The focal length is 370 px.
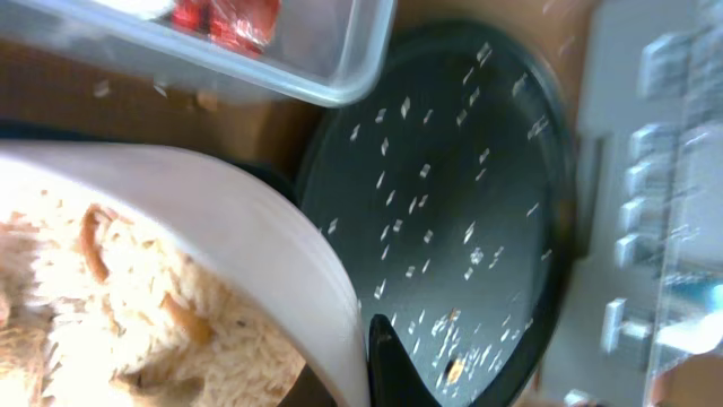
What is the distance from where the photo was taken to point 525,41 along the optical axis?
0.366 m

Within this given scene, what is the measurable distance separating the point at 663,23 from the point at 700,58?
5.3cm

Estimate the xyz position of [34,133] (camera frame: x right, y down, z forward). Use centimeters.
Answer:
(-13.3, -2.8, 14.7)

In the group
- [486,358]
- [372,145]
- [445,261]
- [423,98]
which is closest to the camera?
[372,145]

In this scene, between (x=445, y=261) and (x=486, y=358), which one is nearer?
(x=445, y=261)

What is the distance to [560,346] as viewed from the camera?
1.406 ft

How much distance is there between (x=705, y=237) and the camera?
1.503 feet

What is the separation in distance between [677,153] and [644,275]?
13.0 cm

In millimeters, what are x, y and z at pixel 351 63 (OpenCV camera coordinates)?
(-4, -50, 131)

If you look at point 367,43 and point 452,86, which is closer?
point 367,43

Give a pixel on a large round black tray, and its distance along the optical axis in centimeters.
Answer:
[452, 170], 30.8 centimeters

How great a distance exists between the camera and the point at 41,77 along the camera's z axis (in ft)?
0.497

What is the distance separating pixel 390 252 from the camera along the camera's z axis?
10.83 inches

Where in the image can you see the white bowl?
[226, 237]

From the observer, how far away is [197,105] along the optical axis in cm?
18.9

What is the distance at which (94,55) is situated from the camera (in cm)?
16.0

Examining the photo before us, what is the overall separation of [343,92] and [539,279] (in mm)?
376

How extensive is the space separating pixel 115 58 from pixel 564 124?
39.4 cm

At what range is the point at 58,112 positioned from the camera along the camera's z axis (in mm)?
156
